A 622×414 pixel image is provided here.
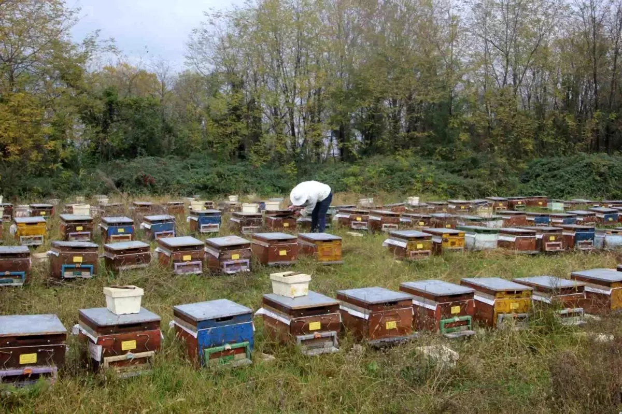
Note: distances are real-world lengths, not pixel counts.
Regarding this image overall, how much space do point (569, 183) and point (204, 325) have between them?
62.8ft

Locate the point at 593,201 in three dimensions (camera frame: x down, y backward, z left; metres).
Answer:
(-0.15, -16.09, -8.16)

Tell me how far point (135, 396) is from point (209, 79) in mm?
22004

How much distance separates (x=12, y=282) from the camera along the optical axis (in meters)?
6.53

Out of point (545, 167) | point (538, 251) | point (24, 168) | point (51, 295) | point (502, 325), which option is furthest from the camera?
point (545, 167)

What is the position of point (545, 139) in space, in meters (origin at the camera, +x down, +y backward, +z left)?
(-2.84, -23.28, -9.77)

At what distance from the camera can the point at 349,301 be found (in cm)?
495

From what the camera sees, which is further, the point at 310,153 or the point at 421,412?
the point at 310,153

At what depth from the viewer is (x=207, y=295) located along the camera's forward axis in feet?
20.8

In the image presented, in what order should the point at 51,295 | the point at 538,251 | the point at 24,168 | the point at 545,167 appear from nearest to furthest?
the point at 51,295, the point at 538,251, the point at 24,168, the point at 545,167

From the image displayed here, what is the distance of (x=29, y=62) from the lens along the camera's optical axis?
716 inches

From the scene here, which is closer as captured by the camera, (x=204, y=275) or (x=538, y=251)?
(x=204, y=275)

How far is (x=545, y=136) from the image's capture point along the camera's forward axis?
23453 mm

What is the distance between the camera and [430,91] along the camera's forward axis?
23.5 m

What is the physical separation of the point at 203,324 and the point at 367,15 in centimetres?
2390

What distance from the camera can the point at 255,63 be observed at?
23.5 metres

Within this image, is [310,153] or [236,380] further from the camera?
[310,153]

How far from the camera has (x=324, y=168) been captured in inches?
916

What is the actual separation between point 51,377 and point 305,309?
189 centimetres

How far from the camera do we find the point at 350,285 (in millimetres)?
6770

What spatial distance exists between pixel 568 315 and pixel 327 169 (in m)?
17.6

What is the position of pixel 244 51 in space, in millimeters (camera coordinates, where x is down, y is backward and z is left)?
(-6572, -23562, 2815)

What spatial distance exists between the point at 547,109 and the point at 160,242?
2165cm
